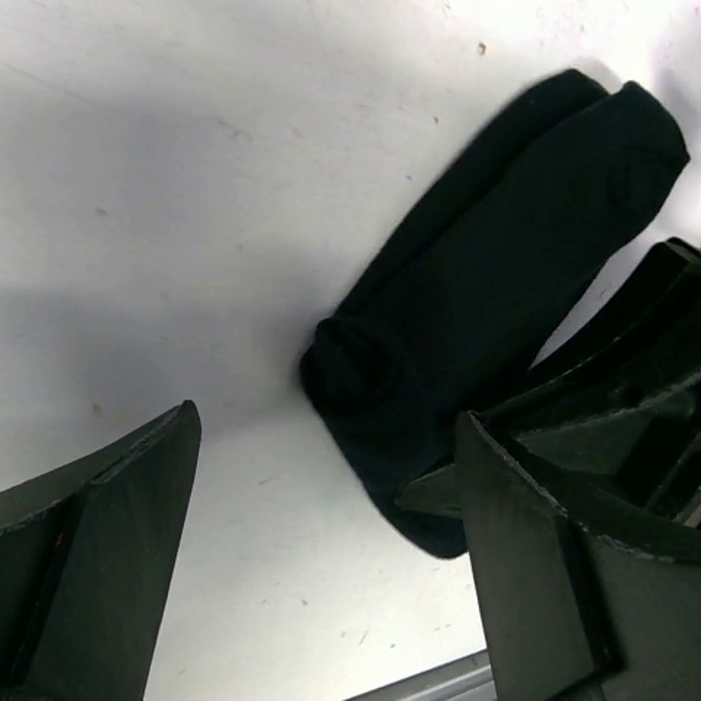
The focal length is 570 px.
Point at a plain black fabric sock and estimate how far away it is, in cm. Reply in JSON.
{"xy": [446, 324], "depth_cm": 18.4}
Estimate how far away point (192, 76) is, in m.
0.124
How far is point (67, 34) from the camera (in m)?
0.109
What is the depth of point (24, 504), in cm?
8.2
